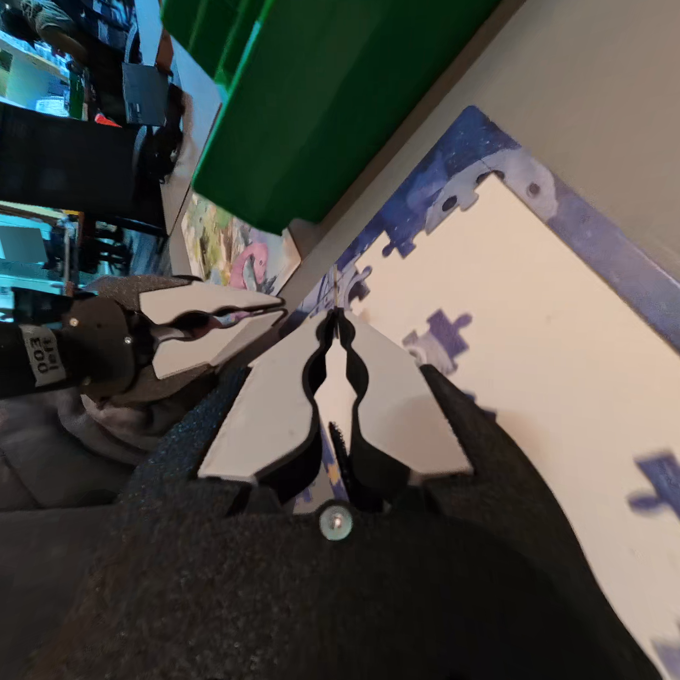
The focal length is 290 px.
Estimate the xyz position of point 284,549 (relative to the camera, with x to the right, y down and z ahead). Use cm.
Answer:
(-0.9, 3.5, 4.8)

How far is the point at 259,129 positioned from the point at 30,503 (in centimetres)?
41.5

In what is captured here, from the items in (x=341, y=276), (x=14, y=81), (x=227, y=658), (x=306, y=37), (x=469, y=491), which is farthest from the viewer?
(x=14, y=81)

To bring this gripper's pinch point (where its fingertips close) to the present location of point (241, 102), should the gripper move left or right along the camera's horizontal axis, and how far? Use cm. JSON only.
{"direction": "left", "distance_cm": 4.8}

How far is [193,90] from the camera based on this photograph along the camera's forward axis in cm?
48.8

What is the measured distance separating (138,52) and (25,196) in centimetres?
59.9

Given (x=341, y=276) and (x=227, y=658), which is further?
(x=341, y=276)

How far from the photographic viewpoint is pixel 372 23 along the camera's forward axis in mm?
134

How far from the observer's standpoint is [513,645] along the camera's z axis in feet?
0.127

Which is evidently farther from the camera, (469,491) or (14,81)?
(14,81)

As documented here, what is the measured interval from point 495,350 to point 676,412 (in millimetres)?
62

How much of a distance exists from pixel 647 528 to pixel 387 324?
5.57 inches

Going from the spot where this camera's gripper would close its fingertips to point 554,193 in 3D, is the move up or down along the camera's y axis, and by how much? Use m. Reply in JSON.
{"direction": "up", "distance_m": 0.051}

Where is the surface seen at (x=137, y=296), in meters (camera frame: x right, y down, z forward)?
(-0.145, -0.031, 0.205)

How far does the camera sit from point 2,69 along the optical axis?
11.946 ft

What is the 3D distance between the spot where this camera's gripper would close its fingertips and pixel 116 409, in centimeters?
25.7

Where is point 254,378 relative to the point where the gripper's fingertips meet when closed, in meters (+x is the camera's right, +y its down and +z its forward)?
(-0.026, 0.027, -0.062)

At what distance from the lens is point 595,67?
0.121m

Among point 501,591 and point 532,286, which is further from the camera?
point 532,286

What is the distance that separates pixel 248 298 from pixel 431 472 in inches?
6.72

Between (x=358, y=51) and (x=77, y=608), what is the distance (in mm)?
215

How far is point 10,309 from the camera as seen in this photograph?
185.24 inches

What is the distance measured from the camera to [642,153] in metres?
0.110

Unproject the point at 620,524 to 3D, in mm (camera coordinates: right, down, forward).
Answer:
(107, 70, 108)

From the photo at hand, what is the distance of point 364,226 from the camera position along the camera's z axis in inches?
8.22

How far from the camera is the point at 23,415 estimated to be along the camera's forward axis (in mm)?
315

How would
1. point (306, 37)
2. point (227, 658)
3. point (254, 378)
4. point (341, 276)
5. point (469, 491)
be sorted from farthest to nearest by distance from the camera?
1. point (341, 276)
2. point (306, 37)
3. point (254, 378)
4. point (469, 491)
5. point (227, 658)
